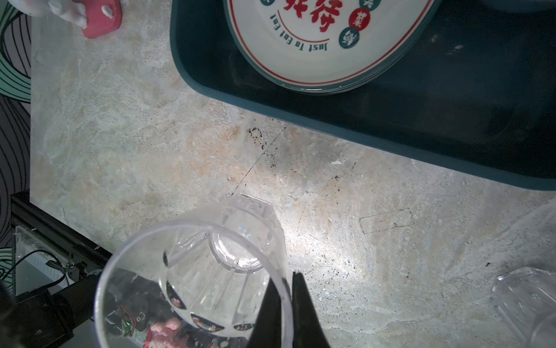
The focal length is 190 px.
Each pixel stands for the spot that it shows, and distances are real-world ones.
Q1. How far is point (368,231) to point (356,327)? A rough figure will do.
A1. about 12 centimetres

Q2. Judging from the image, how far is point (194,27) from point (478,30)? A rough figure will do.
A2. about 27 centimetres

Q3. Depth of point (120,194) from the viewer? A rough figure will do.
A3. about 34 centimetres

